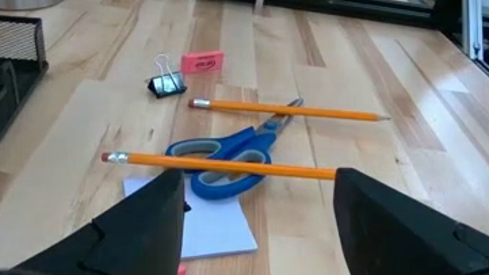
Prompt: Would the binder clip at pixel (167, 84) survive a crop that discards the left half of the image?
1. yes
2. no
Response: 2. no

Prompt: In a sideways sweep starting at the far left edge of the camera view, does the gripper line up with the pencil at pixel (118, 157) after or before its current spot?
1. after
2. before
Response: 2. before

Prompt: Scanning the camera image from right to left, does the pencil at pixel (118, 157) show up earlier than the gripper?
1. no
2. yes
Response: 1. no

